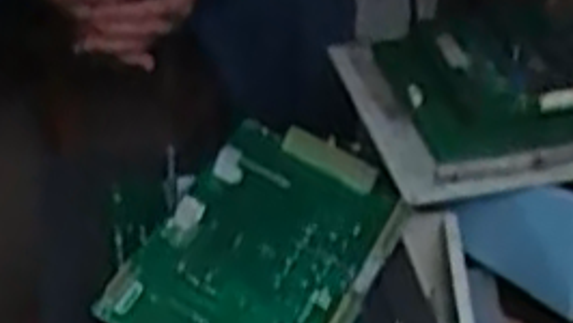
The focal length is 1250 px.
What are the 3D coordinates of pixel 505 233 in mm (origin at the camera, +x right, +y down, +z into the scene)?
(139, 46, 799)

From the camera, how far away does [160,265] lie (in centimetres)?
65.3

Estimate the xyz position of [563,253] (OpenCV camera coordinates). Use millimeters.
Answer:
(174, 57, 788)

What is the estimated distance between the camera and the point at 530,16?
86.4 centimetres

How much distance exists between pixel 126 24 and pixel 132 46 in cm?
2.4

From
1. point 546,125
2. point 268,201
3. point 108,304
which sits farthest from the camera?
point 546,125

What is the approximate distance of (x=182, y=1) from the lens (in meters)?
1.018

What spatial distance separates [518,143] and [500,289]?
0.112m

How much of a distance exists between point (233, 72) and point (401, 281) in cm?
46.5

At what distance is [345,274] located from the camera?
0.686 m

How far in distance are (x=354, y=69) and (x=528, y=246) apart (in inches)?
6.99

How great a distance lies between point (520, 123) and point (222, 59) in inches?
16.81

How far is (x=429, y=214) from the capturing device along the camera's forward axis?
79.7 cm

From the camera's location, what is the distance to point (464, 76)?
0.836m

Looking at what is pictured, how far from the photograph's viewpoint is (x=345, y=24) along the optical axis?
3.608 feet

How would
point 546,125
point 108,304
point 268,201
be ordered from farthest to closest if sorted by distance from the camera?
point 546,125 > point 268,201 > point 108,304

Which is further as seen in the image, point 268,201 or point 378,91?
point 378,91

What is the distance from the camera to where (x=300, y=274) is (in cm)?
68.3

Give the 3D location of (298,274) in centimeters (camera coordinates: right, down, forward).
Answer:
(0.6, 6.2, 68.2)

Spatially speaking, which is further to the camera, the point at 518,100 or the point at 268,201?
the point at 518,100

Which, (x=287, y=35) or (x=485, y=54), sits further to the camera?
(x=287, y=35)

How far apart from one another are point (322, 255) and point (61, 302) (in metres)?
0.160

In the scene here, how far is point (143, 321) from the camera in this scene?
63.0 cm
